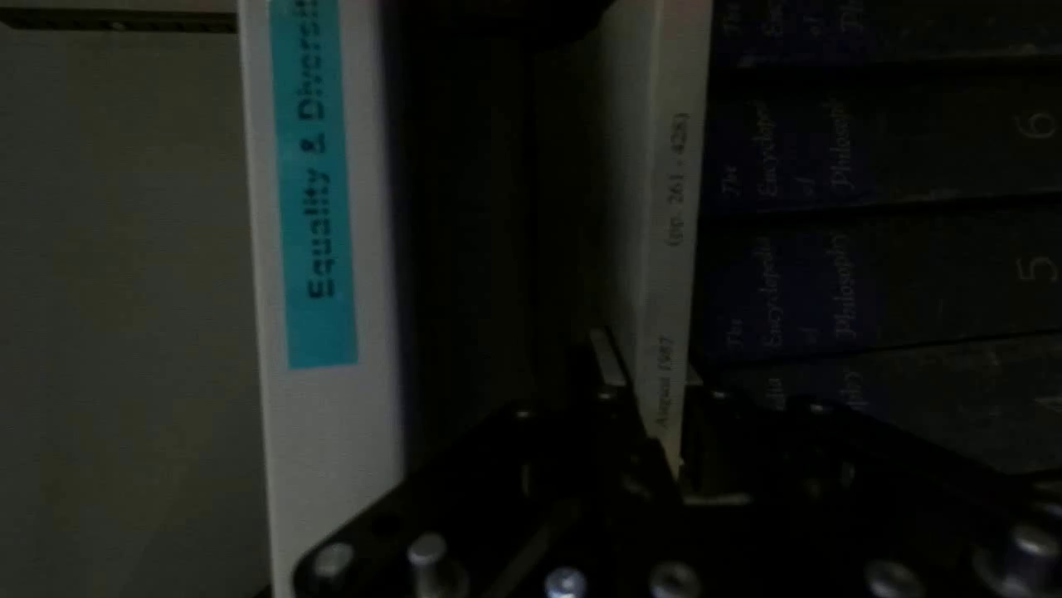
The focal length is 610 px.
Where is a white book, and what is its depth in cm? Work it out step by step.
Pixel: (322, 229)
Endpoints: (256, 299), (396, 291)
Apparent size = √((396 − 256)² + (299 − 291)²) = 140 px
Real size ≈ 2.3 cm
Distance = focal length × real size ÷ apparent size = 610 × 2.3 ÷ 140 = 10.0 cm
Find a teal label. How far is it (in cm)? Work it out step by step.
Pixel: (326, 306)
Endpoints: (279, 184), (346, 180)
Apparent size = √((346 − 279)² + (184 − 180)²) = 67 px
Real size ≈ 1.1 cm
Distance = focal length × real size ÷ apparent size = 610 × 1.1 ÷ 67 = 10.0 cm
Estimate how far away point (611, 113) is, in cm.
14.3
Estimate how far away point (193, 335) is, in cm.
38.9
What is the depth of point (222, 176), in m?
0.394
